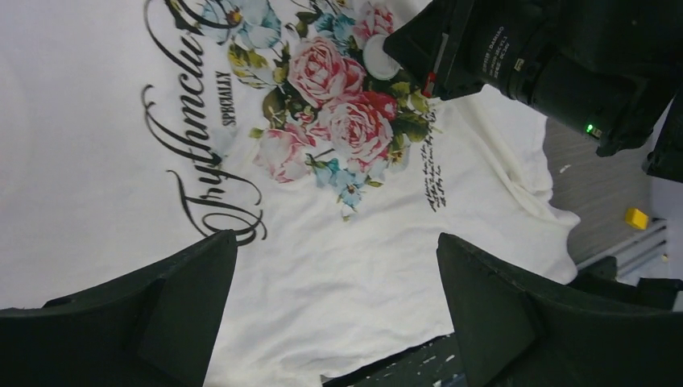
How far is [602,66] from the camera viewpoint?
0.16m

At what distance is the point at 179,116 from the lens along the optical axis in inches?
10.19

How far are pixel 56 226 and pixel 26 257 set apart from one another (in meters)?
0.03

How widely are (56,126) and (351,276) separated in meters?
0.26

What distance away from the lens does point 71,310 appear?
0.06m

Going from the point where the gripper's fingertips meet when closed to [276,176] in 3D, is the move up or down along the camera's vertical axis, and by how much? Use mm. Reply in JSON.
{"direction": "up", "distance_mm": 34}

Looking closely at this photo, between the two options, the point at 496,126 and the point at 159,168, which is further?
the point at 496,126

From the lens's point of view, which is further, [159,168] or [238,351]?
[238,351]

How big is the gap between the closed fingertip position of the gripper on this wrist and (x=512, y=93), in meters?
0.16

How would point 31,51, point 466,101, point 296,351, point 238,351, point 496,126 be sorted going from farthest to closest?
point 496,126, point 466,101, point 296,351, point 238,351, point 31,51

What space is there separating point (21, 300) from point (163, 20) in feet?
0.69

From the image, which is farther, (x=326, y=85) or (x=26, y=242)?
(x=326, y=85)

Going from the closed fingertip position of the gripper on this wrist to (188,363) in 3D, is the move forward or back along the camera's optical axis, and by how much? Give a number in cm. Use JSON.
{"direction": "back", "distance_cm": 4.7}

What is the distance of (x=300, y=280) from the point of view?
1.037 feet

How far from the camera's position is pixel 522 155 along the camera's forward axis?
450 mm

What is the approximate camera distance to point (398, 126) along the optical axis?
350 mm

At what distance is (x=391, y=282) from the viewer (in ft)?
1.20

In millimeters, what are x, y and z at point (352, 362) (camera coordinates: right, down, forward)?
(11, 168, 347)

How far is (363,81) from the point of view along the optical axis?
330 mm

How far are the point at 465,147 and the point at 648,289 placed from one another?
0.33 m

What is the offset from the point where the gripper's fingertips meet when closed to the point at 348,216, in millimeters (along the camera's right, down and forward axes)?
(10, 3, 186)

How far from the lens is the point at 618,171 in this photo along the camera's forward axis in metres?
0.59

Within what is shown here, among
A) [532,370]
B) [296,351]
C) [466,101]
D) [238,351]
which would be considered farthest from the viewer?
[466,101]

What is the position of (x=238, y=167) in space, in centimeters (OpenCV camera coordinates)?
(-8.4, -2.2, 28.3)

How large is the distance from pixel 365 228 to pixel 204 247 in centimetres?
23.9

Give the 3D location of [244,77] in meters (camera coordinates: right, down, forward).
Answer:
(-0.079, -0.094, 0.280)
